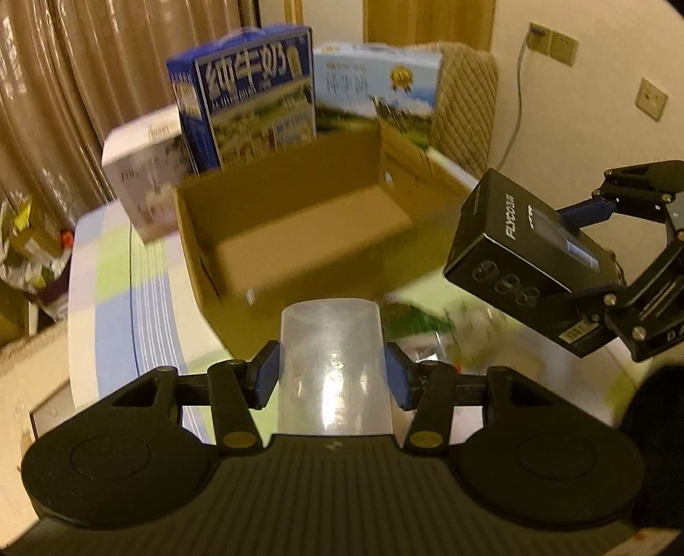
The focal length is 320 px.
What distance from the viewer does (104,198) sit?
4.156ft

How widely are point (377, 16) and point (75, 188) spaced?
148.5 centimetres

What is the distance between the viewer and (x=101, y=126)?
999mm

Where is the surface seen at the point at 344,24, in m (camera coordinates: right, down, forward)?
(0.028, -0.634, 0.643)

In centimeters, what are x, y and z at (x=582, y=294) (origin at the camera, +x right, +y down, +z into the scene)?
(13.3, 1.2, 13.2)

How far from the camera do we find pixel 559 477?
0.037 metres

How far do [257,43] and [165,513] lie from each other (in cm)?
51.0

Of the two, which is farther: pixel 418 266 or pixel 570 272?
pixel 418 266

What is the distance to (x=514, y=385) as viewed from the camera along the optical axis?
7.9 cm

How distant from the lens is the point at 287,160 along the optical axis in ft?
1.435

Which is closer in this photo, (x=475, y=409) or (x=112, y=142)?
(x=475, y=409)

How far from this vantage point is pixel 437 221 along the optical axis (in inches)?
13.45

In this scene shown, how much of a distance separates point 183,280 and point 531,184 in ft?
3.517

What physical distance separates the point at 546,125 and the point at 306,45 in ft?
2.567

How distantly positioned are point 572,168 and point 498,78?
15.09 inches

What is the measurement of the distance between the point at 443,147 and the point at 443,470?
3.248 ft

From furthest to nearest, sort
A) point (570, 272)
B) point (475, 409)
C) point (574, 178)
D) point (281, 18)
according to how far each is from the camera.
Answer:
point (281, 18)
point (574, 178)
point (475, 409)
point (570, 272)

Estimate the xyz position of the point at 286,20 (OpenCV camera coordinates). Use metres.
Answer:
(-0.160, -0.851, 0.830)

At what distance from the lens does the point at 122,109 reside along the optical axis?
1.046 meters

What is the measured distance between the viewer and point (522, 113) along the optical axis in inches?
32.07

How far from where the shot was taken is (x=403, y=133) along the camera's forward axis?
24.93 inches

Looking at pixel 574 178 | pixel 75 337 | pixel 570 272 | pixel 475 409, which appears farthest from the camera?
pixel 574 178

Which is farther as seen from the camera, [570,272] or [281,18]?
[281,18]
